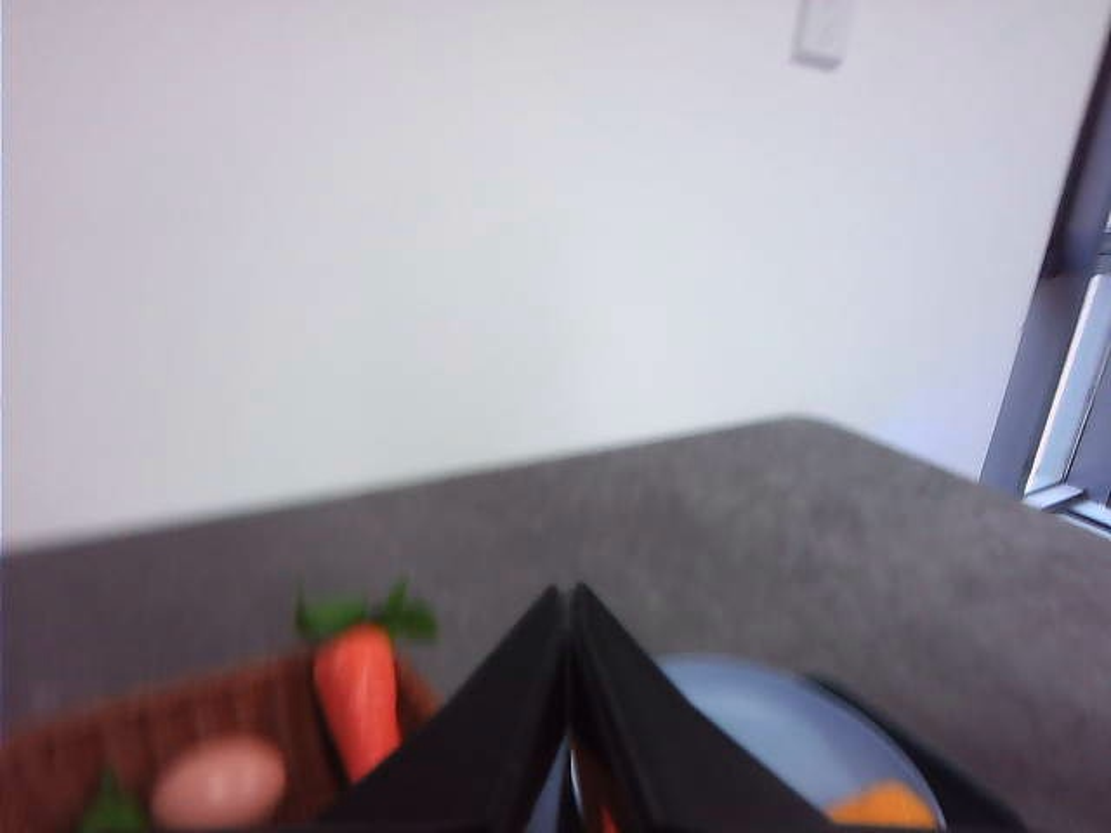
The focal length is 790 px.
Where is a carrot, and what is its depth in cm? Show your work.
Location: (353, 667)
Edges: (322, 705), (396, 698)
Size in the image = sqrt((396 - 322)^2 + (705 - 698)^2) = 74 px
True size ≈ 3.7 cm
Depth = focal length * true size / size in the image = 790 * 3.7 / 74 = 39.5 cm
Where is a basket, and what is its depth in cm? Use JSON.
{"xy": [52, 764], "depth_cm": 36.2}
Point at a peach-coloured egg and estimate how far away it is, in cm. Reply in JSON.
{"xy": [226, 781], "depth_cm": 36.9}
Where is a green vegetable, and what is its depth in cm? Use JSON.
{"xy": [110, 806], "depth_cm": 35.1}
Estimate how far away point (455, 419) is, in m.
0.828
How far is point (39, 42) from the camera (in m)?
0.527
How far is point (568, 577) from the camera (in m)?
0.672
